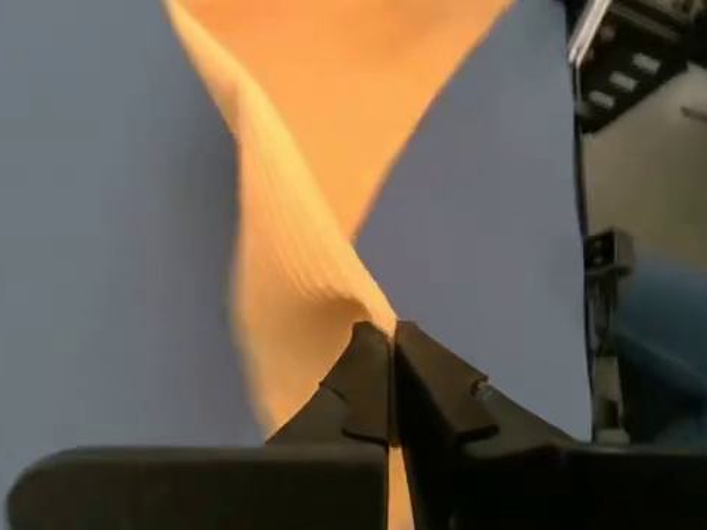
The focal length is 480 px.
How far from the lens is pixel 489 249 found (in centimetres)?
48.1

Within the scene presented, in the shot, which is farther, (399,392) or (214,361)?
(214,361)

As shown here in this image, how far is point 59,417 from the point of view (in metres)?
0.307

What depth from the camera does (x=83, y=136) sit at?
0.375 metres

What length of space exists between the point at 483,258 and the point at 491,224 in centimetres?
4.1

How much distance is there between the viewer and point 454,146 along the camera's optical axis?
1.683 ft

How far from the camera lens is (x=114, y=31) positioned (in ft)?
1.365

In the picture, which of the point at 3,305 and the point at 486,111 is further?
the point at 486,111

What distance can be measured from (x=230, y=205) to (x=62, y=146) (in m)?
0.136

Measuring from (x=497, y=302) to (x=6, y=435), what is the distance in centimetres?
40.3

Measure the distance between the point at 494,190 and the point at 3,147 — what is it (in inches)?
17.48

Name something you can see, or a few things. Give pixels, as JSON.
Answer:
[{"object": "cloth", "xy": [305, 175]}]

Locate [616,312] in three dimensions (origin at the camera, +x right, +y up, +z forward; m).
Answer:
(0.268, -0.049, 0.492)

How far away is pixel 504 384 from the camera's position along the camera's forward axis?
433 mm

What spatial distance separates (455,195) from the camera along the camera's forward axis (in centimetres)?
49.0

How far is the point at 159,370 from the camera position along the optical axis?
339 mm

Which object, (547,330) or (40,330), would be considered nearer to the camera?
(40,330)

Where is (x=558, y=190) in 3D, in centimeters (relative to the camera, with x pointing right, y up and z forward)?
(23.2, 8.4, 54.4)
